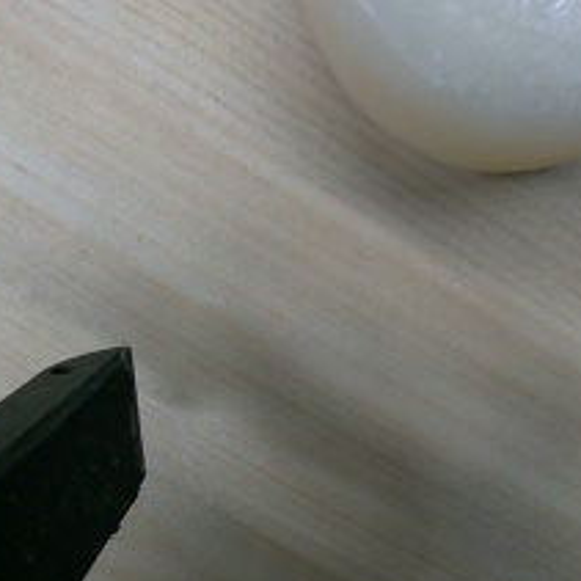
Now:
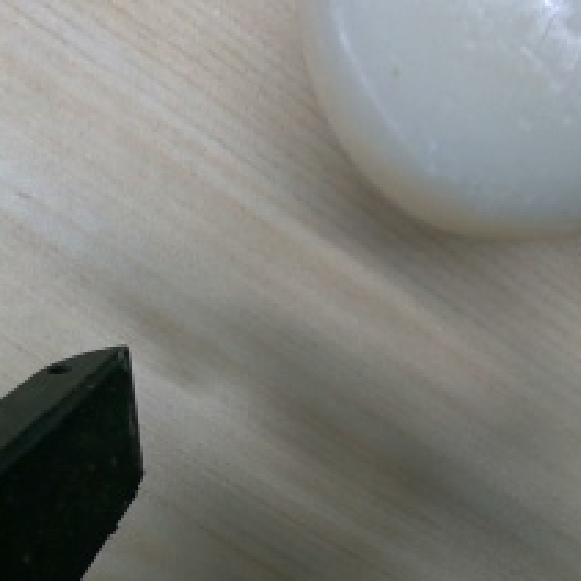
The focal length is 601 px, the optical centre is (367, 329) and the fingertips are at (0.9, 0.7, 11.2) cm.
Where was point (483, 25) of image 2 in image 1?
out of view
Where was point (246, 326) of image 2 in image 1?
[254, 292]
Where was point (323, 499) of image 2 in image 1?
[345, 478]
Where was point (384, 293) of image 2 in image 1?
[396, 249]
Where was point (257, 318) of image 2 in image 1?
[265, 283]
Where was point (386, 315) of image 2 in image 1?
[400, 273]
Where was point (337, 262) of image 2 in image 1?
[345, 220]
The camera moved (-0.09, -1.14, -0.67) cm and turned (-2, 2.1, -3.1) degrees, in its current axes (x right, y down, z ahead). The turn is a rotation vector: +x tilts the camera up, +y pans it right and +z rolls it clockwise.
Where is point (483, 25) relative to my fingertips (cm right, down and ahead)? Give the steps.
In image 1: out of view, so can't triangulate
Depth ≈ 7.2 cm
Right of the camera = (x - centre x) · depth / focal length = (483 - 367) · 7.2 / 601 = 1.4 cm
Down from the camera = (y - centre y) · depth / focal length = (25 - 329) · 7.2 / 601 = -3.6 cm
From the fingertips = (right, down, depth) - fingertips = (1.4, -3.6, 7.2) - (0.9, 0.7, 11.2) = (0.5, -4.3, -4.0) cm
Between the fingers? no
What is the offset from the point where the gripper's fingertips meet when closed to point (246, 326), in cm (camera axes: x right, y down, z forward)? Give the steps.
In image 1: (254, 292)
Lens distortion: small
With the camera's turn undone = (254, 292) rotated by (2, -2.1, 3.1) degrees = (233, 264)
Shift in y = 264 - 326 = -62 px
Pixels from centre = 264 - 329 = -65 px
Depth = (focal length · move down - pixels from centre · move ahead) / shift = (601 · (-1.14) - (-65) · (-0.67)) / (-62) = (-685.14 - 43.55) / (-62) = -728.69 / (-62) = 11.8 cm
Right of the camera = (x - centre x) · depth / focal length = (246 - 367) · 11.8 / 601 = -2.4 cm
Down from the camera = (y - centre y) · depth / focal length = (326 - 329) · 11.8 / 601 = -0.1 cm
From the fingertips = (right, down, depth) - fingertips = (-2.4, -0.1, 11.8) - (0.9, 0.7, 11.2) = (-3.3, -0.8, 0.6) cm
Between the fingers? maybe
